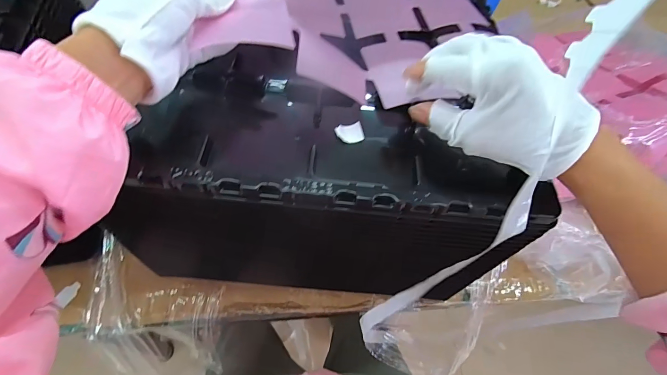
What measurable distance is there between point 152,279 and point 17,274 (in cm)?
22.8

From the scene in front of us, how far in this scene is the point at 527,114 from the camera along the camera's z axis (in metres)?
0.199

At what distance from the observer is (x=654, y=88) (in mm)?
460

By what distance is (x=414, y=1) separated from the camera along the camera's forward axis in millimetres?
371

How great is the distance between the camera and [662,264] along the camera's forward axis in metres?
0.200

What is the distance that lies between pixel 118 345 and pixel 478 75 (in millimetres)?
454

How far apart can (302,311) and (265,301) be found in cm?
4.6

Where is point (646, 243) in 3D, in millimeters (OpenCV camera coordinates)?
(192, 34, 202)

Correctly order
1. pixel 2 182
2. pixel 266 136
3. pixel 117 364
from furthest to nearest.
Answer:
pixel 117 364 → pixel 266 136 → pixel 2 182

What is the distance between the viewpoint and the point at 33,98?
0.162 meters

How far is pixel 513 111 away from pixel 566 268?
0.339m

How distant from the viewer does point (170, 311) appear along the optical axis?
38.5cm

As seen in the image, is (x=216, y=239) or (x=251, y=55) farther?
(x=216, y=239)

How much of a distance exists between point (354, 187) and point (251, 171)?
0.150 m

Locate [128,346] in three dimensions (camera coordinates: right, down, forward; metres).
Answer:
(-0.237, 0.184, 0.380)

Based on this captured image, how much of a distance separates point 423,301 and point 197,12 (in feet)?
1.272

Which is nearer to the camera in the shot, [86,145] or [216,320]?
[86,145]

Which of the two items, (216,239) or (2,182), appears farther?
(216,239)

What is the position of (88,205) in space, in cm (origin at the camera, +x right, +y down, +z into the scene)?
(-14.5, 1.0, 19.4)

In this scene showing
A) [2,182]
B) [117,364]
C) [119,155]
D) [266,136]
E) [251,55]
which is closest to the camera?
[2,182]

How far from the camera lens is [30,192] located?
17.7cm

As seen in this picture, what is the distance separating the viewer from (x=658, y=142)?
0.403m

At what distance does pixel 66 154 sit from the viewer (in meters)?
0.171
